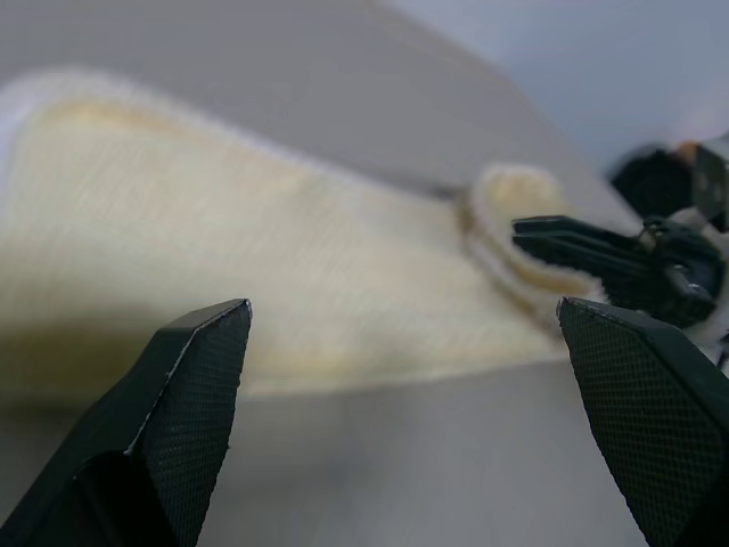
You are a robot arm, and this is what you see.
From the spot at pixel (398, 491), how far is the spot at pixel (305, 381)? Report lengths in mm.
46 millimetres.
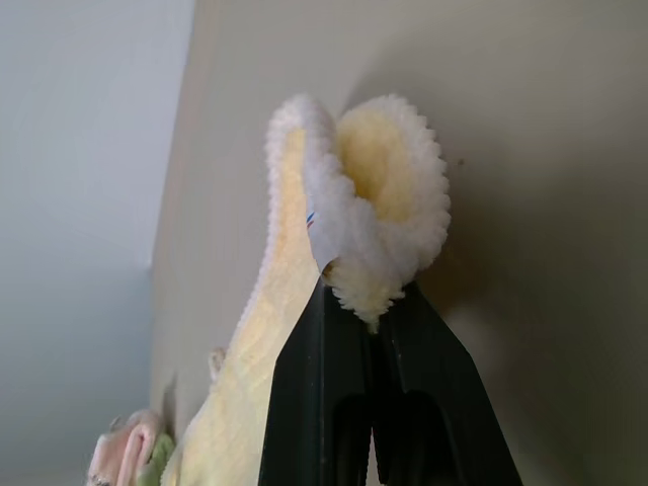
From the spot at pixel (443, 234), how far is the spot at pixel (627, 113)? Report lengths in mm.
37 millimetres.
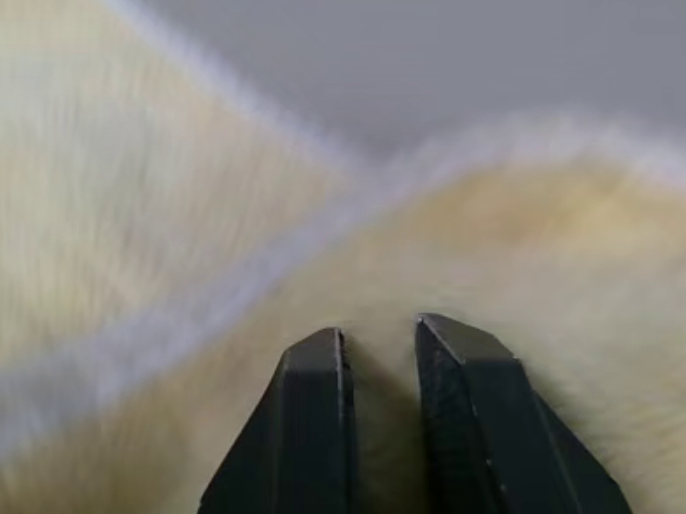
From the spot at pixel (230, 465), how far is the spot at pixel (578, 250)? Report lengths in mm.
63 millimetres.
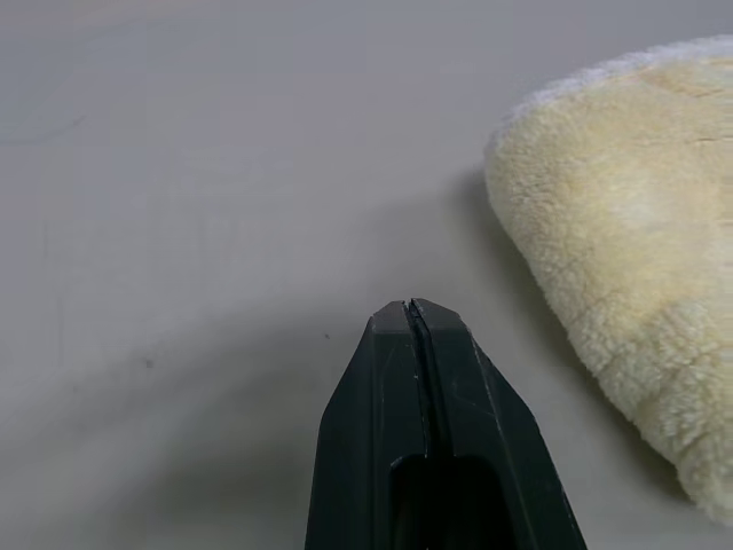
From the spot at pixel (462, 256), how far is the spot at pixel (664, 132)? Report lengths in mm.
63 millimetres.
